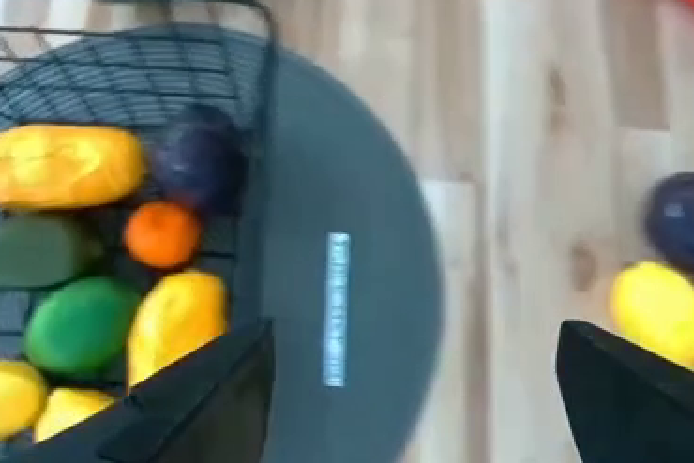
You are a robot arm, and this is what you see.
**Distance of the green fruit from the lens?**
Roughly 34.0 cm.

**Measure the width of the green fruit from the image.**
Best guess: 5.3 cm.

